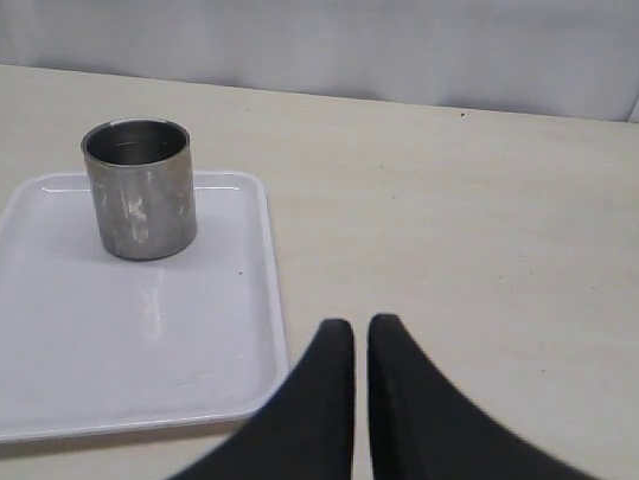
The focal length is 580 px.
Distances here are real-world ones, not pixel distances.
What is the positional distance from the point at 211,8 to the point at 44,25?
0.659 feet

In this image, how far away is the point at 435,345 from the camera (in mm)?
391

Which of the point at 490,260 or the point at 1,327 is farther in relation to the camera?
the point at 490,260

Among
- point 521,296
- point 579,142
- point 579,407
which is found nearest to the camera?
point 579,407

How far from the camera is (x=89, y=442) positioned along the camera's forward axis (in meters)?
0.32

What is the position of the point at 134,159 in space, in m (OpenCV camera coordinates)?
(-0.138, -0.061, 0.442)

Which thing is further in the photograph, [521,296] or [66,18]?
[66,18]

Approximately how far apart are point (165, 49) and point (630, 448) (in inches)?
24.39

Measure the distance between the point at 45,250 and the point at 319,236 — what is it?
206mm

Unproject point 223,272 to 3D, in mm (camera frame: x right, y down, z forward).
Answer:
(-71, 24, 437)

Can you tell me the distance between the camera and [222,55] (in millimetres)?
701

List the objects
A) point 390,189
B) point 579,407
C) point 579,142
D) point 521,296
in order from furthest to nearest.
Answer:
point 579,142
point 390,189
point 521,296
point 579,407

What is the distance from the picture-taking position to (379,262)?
46.0 cm

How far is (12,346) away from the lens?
36.6cm

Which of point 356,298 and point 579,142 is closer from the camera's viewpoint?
point 356,298

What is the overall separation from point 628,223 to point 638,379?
20.3cm

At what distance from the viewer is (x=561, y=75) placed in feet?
2.23

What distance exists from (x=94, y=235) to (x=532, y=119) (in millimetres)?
526

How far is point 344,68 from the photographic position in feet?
2.29

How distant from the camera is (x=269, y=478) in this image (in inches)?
2.55

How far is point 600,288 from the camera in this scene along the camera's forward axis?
17.93 inches

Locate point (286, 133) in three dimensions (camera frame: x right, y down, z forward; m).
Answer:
(-0.036, -0.116, 0.631)

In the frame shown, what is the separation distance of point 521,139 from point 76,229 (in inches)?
18.78
